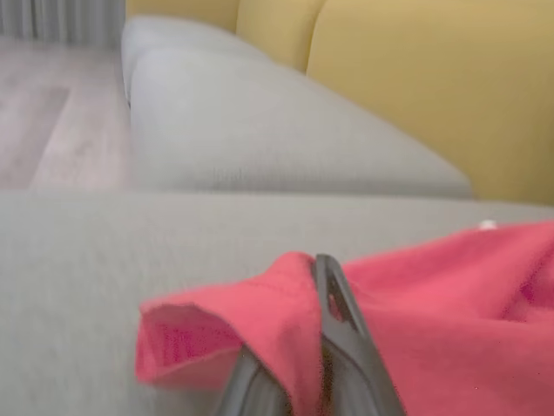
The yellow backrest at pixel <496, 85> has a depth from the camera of seventy-eight centimetres.
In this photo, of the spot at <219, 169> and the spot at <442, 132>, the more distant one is the spot at <442, 132>.
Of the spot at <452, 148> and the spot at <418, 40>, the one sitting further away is the spot at <418, 40>.
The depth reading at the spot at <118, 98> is two hundred eleven centimetres.
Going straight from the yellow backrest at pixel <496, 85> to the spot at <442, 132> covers fifteen centimetres.
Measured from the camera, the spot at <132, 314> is twenty-four centimetres away.
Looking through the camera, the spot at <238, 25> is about two hundred sixty-one centimetres away.
